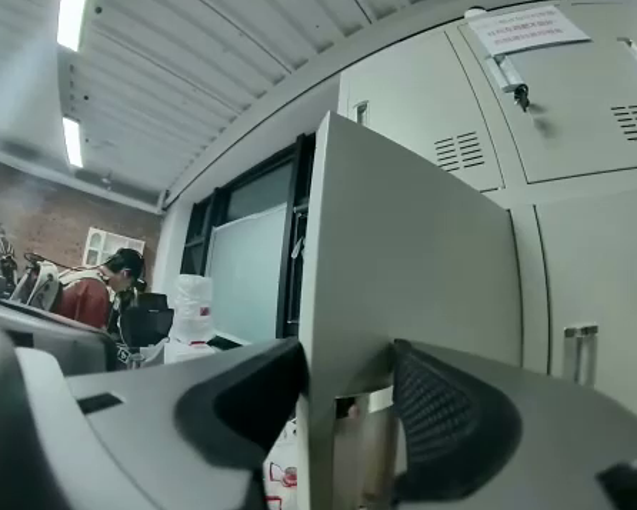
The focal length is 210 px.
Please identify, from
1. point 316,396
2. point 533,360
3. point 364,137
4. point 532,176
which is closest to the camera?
point 316,396

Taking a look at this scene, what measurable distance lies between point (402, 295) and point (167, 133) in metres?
3.106

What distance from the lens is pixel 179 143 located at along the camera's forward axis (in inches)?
91.89

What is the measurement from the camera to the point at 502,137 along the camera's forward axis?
0.212m

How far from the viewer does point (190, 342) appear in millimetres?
1353

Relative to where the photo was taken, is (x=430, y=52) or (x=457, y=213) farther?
(x=430, y=52)

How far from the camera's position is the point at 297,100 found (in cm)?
142.7

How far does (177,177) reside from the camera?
10.518 feet

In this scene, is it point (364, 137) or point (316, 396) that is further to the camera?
point (364, 137)

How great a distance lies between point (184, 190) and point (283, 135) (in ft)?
7.360

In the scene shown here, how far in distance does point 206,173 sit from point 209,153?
0.270 metres

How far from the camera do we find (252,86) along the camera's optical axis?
5.082 ft

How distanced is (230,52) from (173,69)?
0.574 meters

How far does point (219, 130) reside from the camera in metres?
2.132

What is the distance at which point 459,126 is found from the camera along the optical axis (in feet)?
0.842

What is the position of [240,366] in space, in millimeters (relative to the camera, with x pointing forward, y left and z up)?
(71, 28, -39)

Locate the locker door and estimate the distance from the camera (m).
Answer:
(407,242), 0.110 m

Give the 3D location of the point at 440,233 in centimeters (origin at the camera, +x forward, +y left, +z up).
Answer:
(11.8, -7.4, 1.2)
